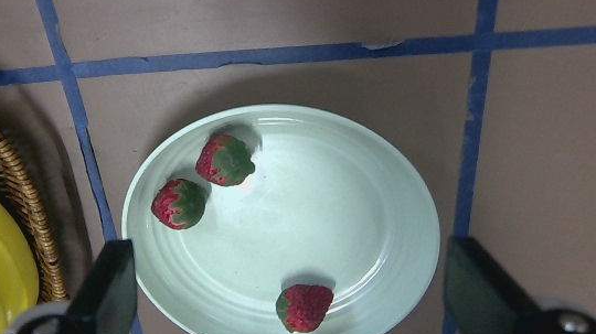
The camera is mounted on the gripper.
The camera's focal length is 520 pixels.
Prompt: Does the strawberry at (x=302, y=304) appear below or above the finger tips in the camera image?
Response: Below

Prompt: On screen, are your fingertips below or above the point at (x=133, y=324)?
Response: Above

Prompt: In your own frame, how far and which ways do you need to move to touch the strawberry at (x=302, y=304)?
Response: Right by 0.8 in, down by 4.6 in, forward by 6.5 in

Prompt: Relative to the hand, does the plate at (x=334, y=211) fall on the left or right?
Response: Right

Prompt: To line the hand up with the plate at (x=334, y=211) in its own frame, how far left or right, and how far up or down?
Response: Right by 1.5 in, down by 1.9 in

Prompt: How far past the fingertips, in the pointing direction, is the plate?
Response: 6.4 in

